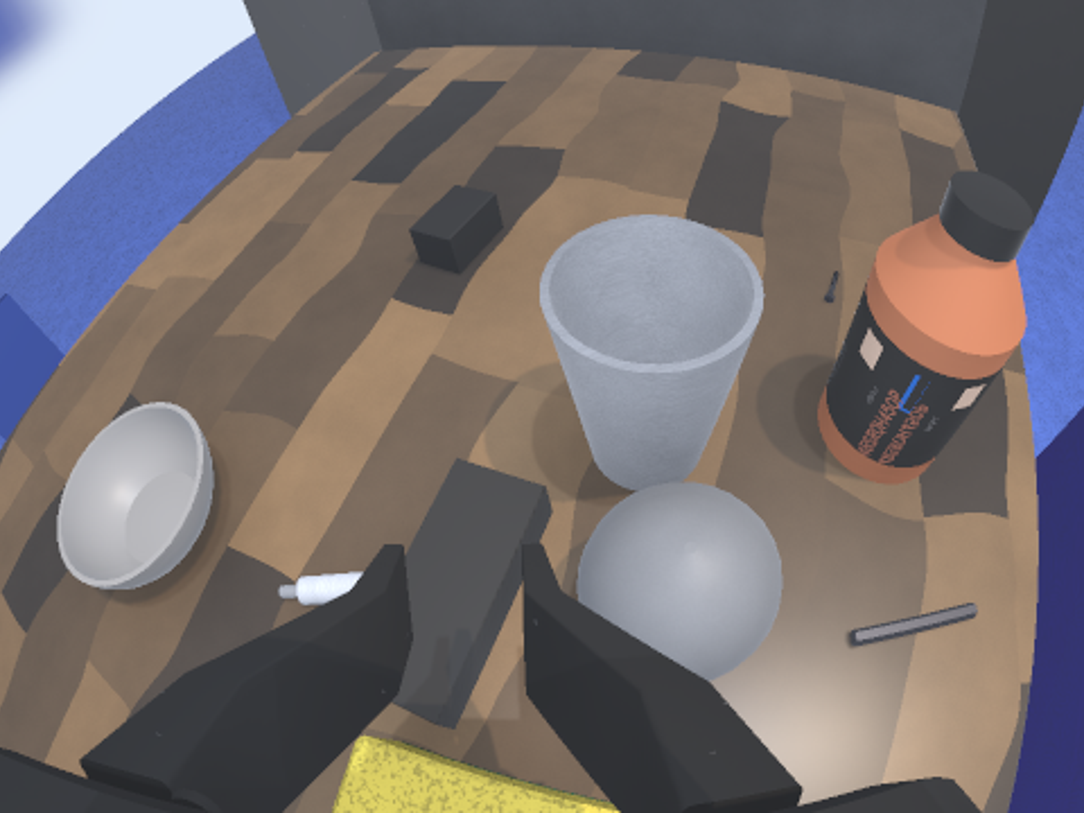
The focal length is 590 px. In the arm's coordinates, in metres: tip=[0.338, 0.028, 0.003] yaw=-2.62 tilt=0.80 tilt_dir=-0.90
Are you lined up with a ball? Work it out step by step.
Ball: pixel (685, 574)
Going straight down, the gripper lands at: (534, 673)
Gap right in the picture ≈ 0.050 m
Gap up in the picture ≈ 0.014 m
Picture right, in the arm's axes = (cos(yaw), sin(yaw)) = (cos(-2.62), sin(-2.62)) = (-0.867, -0.498)
Picture up, in the arm's axes = (-sin(yaw), cos(yaw)) = (0.498, -0.867)
Move = gap right * picture right + gap up * picture up = 0.050 * (-0.867, -0.498) + 0.014 * (0.498, -0.867) = (-0.036, -0.037) m
Target = tip + move = (0.338, 0.028) + (-0.036, -0.037) = (0.302, -0.009) m
Length of the move = sqrt((-0.036)^2 + (-0.037)^2) = 0.052 m
Lined up (within 0.02 m)? 0.052 >= 0.02, so no
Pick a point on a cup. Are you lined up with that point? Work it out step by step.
Cup: pixel (649, 317)
Going straight down, the gripper lands at: (534, 673)
Gap right in the picture ≈ 0.056 m
Gap up in the picture ≈ 0.121 m
Picture right, in the arm's axes = (cos(yaw), sin(yaw)) = (cos(-2.62), sin(-2.62)) = (-0.867, -0.498)
Picture up, in the arm's axes = (-sin(yaw), cos(yaw)) = (0.498, -0.867)
Move = gap right * picture right + gap up * picture up = 0.056 * (-0.867, -0.498) + 0.121 * (0.498, -0.867) = (0.012, -0.133) m
Target = tip + move = (0.338, 0.028) + (0.012, -0.133) = (0.350, -0.105) m
Length of the move = sqrt(0.012^2 + (-0.133)^2) = 0.134 m
Lined up (within 0.02 m)? 0.134 >= 0.02, so no
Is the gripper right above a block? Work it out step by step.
Block: pixel (466, 583)
Going straight down, the gripper lands at: (534, 673)
Gap right in the picture ≈ -0.021 m
Gap up in the picture ≈ 0.030 m
Picture right, in the arm's axes = (cos(yaw), sin(yaw)) = (cos(-2.62), sin(-2.62)) = (-0.867, -0.498)
Picture up, in the arm's axes = (-sin(yaw), cos(yaw)) = (0.498, -0.867)
Move = gap right * picture right + gap up * picture up = -0.021 * (-0.867, -0.498) + 0.030 * (0.498, -0.867) = (0.033, -0.016) m
Target = tip + move = (0.338, 0.028) + (0.033, -0.016) = (0.371, 0.012) m
Length of the move = sqrt(0.033^2 + (-0.016)^2) = 0.037 m
Lined up (within 0.02 m)? 0.037 >= 0.02, so no
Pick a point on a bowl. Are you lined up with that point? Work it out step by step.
Bowl: pixel (136, 497)
Going straight down, the gripper lands at: (534, 673)
Gap right in the picture ≈ -0.214 m
Gap up in the picture ≈ 0.086 m
Picture right, in the arm's axes = (cos(yaw), sin(yaw)) = (cos(-2.62), sin(-2.62)) = (-0.867, -0.498)
Picture up, in the arm's axes = (-sin(yaw), cos(yaw)) = (0.498, -0.867)
Move = gap right * picture right + gap up * picture up = -0.214 * (-0.867, -0.498) + 0.086 * (0.498, -0.867) = (0.228, 0.032) m
Target = tip + move = (0.338, 0.028) + (0.228, 0.032) = (0.566, 0.060) m
Length of the move = sqrt(0.228^2 + 0.032^2) = 0.230 m
Lined up (within 0.02 m)? 0.230 >= 0.02, so no
